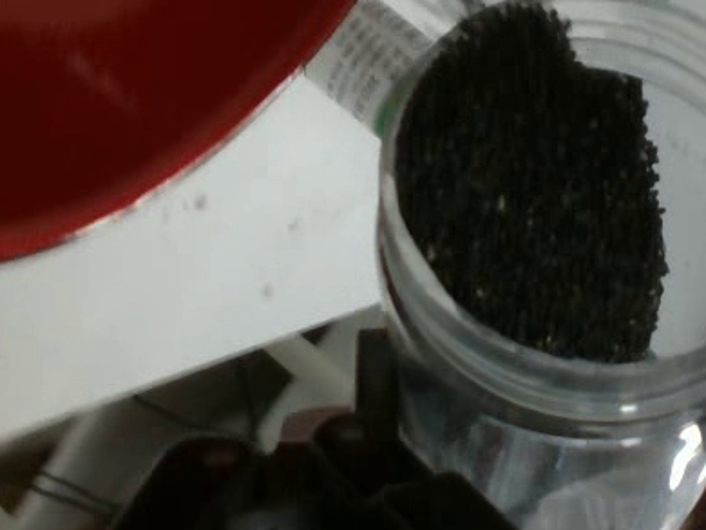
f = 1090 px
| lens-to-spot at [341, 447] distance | 5.7 in. |
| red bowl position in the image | [96, 53] |
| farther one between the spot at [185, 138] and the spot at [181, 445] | The spot at [185, 138]. |
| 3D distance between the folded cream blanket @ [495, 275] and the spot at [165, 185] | No folded cream blanket visible. |
